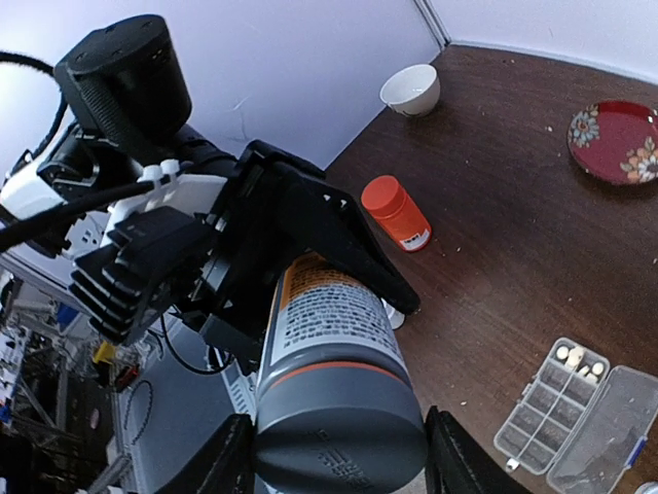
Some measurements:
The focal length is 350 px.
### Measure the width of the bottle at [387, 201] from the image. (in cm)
5.0

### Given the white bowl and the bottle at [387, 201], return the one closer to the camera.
bottle

